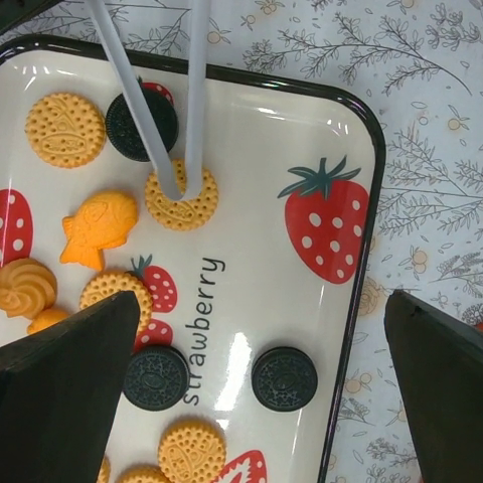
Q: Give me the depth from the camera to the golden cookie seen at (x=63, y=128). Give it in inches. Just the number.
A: 10.9
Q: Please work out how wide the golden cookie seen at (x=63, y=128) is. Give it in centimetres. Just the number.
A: 4.9
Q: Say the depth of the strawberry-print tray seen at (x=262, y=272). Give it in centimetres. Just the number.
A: 30.6
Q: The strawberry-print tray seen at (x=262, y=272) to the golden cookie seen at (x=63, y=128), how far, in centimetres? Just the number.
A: 16.1
